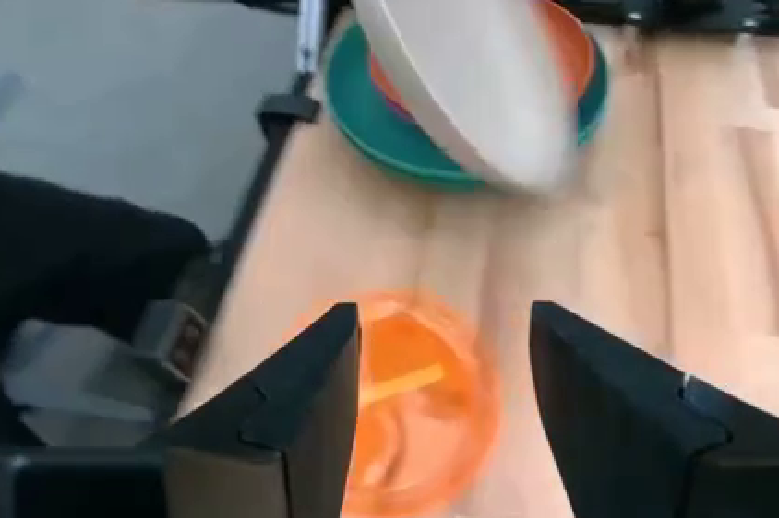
Question: What lateral offset do the fingertips have to make up to be aligned with the teal plate at 390,141?
Answer: Left by 2.0 cm

Question: how about the small orange plate at 427,426, up or down from the tool axis in the gripper cam?
Answer: Down

Question: how far ahead along the gripper direction is the small orange plate at 427,426
Answer: Approximately 23.4 cm

Question: What's the camera's distance to the teal plate at 390,141?
Answer: Approximately 53.1 cm

